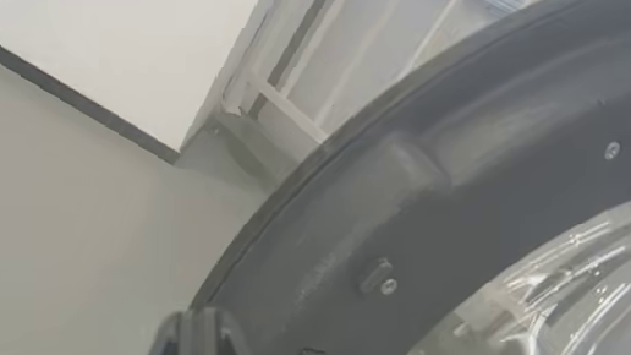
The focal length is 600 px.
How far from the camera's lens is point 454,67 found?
0.230m

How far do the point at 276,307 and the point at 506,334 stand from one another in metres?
0.102

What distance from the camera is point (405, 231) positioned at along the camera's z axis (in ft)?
0.730

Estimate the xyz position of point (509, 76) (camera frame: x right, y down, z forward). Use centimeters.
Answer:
(6.9, -3.6, 23.5)

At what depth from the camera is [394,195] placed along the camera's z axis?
8.63 inches

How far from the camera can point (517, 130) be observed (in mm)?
232

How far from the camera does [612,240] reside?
0.265 metres

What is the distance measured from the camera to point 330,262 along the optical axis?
8.53 inches

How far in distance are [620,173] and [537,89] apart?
0.181 feet

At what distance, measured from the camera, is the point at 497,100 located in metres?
0.234

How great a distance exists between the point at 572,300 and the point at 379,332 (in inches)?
3.24

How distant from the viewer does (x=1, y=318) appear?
80.1 cm

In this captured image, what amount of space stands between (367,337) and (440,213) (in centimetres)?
5.6

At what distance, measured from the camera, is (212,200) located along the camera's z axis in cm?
167.5

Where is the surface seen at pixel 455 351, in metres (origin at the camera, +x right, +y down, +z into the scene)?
(0.059, 0.076, 0.265)

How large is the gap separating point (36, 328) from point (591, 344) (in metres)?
0.792

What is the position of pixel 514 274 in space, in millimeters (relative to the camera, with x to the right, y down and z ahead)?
(79, 40, 257)
